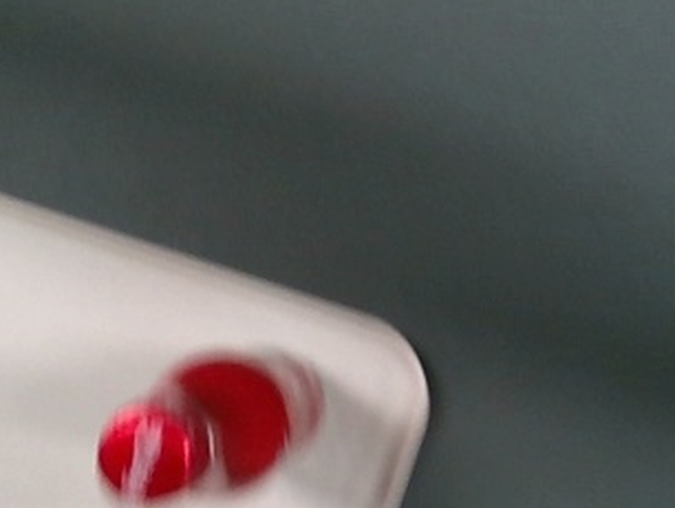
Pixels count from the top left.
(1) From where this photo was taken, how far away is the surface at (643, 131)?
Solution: 15.6 inches or so.
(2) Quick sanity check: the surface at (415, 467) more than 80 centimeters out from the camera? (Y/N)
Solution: N
